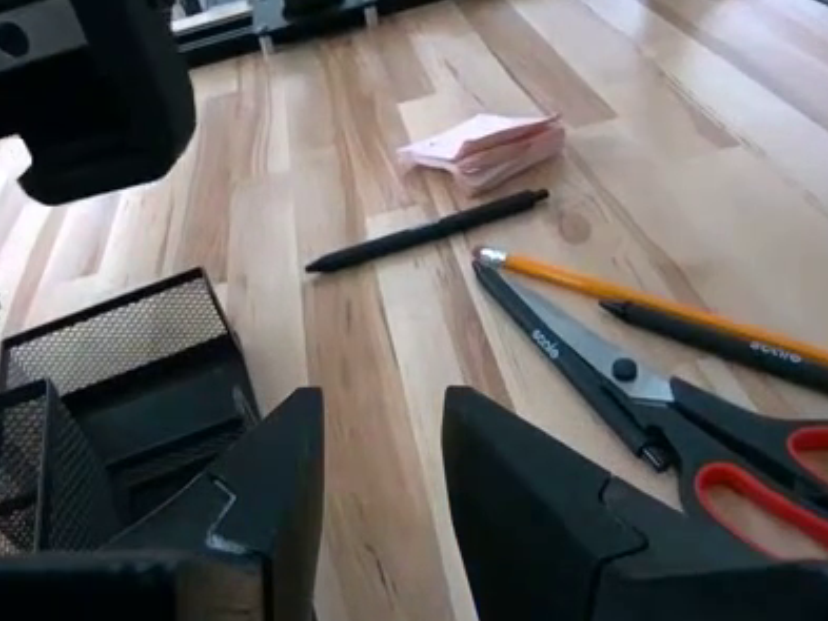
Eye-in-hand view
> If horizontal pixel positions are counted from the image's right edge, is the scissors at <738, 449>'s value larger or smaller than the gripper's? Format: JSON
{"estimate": "smaller"}
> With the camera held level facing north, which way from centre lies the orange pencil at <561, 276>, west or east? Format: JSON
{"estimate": "east"}
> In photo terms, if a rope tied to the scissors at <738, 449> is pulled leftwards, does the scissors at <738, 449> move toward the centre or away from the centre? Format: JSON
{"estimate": "toward the centre"}
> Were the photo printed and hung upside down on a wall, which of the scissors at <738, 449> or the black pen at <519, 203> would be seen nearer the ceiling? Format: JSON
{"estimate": "the scissors"}
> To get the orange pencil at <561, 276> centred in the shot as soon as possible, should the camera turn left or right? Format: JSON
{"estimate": "right"}
